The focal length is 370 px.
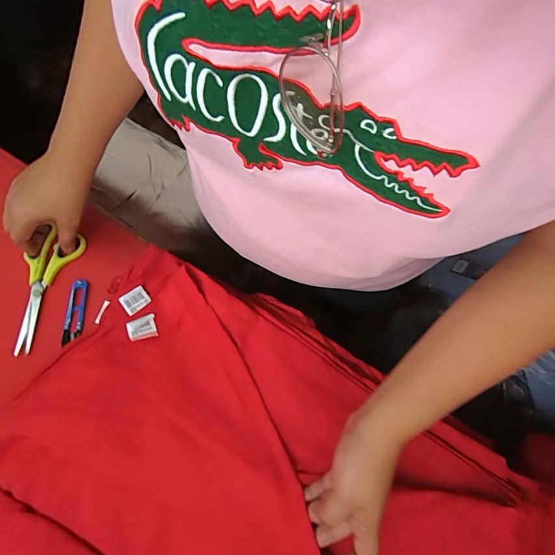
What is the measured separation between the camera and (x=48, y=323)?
51.9 cm

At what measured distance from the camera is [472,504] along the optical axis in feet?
1.369

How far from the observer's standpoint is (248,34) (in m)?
0.185

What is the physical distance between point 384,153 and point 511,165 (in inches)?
2.42

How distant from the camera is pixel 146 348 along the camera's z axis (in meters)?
0.458

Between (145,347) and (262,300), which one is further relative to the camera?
(262,300)

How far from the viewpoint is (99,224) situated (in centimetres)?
56.5

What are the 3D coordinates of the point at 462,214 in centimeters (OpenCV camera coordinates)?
(10.5, -3.6, 20.9)

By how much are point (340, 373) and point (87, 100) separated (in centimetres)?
44.4

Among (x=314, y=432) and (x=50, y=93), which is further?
(x=50, y=93)

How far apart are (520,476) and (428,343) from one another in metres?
0.264

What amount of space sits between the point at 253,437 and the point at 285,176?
0.310 meters

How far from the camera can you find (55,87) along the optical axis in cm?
154.7

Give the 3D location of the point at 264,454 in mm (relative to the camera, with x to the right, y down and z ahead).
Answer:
(-14, 199, 424)

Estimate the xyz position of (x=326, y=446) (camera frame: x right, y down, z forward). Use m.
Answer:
(0.057, 0.195, 0.436)

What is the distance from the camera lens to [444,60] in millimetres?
157

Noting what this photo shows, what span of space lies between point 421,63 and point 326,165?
3.07 inches

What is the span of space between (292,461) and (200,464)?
0.102 metres

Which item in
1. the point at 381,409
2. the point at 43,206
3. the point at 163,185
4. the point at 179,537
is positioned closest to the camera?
the point at 381,409

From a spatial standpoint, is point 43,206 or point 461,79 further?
point 43,206

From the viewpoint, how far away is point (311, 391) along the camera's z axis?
45.7 centimetres

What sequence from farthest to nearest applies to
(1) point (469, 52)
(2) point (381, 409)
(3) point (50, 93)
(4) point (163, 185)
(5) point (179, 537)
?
(3) point (50, 93), (4) point (163, 185), (5) point (179, 537), (2) point (381, 409), (1) point (469, 52)

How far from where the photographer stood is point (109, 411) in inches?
16.14
